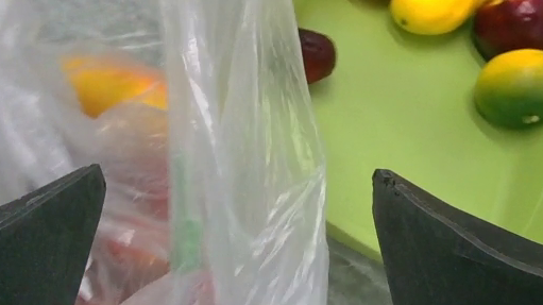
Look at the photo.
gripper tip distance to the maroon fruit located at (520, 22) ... 394 mm.
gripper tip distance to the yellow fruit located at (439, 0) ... 361 mm.
